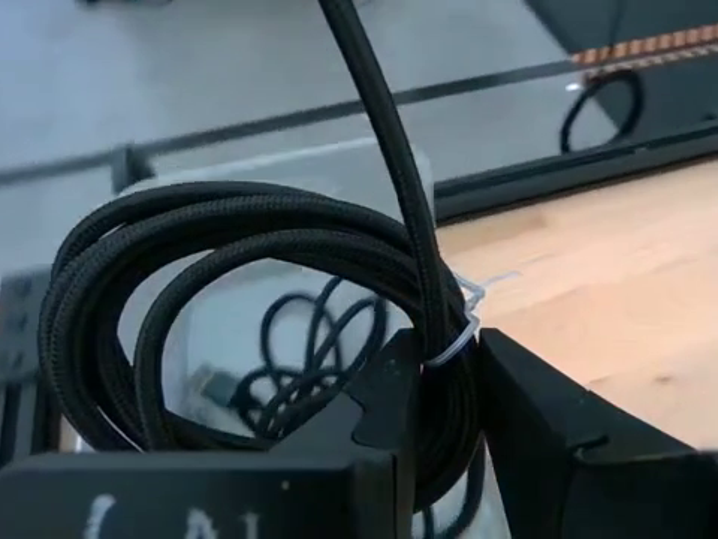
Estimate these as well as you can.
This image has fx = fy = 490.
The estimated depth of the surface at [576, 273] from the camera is 27cm.
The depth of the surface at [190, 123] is 160cm.
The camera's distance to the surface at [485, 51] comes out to 173cm.
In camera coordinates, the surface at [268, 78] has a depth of 171cm.
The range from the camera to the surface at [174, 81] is 173cm.
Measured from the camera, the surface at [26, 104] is 171cm away.
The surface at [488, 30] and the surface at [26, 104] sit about 163cm from each other.
